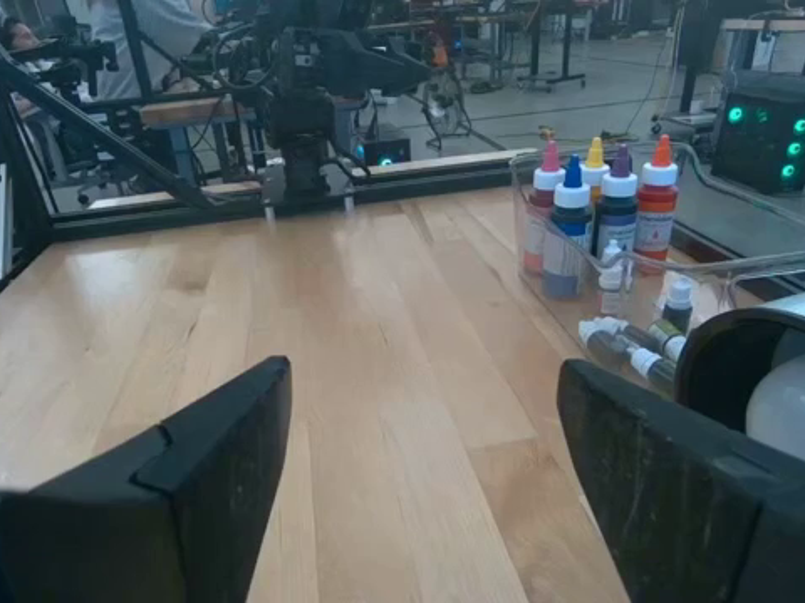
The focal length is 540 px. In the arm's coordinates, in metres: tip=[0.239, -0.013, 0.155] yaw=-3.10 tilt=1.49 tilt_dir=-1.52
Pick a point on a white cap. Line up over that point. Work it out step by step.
White cap: pixel (658, 176)
Spot straight below the gripper: below the picture
Error right in the picture ≈ 0.220 m
Error up in the picture ≈ 0.358 m
Picture right, in the arm's axes = (cos(yaw), sin(yaw)) = (cos(-3.10), sin(-3.10)) = (-0.999, -0.042)
Picture up, in the arm's axes = (-sin(yaw), cos(yaw)) = (0.042, -0.999)
Move = error right × picture right + error up × picture up = 0.220 × (-0.999, -0.042) + 0.358 × (0.042, -0.999) = (-0.205, -0.367) m
New position = tip + move = (0.239, -0.013) + (-0.205, -0.367) = (0.034, -0.380) m
Distance to move = √((-0.205)² + (-0.367)²) = 0.420 m
Lined up to begin with (within 0.02 m)? 0.420 ≥ 0.02, so no
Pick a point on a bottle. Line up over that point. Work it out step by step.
Bottle: pixel (562, 262)
Spot straight below the gripper: below the picture
Error right in the picture ≈ 0.135 m
Error up in the picture ≈ 0.328 m
Picture right, in the arm's axes = (cos(yaw), sin(yaw)) = (cos(-3.10), sin(-3.10)) = (-0.999, -0.042)
Picture up, in the arm's axes = (-sin(yaw), cos(yaw)) = (0.042, -0.999)
Move = error right × picture right + error up × picture up = 0.135 × (-0.999, -0.042) + 0.328 × (0.042, -0.999) = (-0.121, -0.333) m
New position = tip + move = (0.239, -0.013) + (-0.121, -0.333) = (0.118, -0.346) m
Distance to move = √((-0.121)² + (-0.333)²) = 0.354 m
Lined up to begin with (within 0.02 m)? 0.354 ≥ 0.02, so no
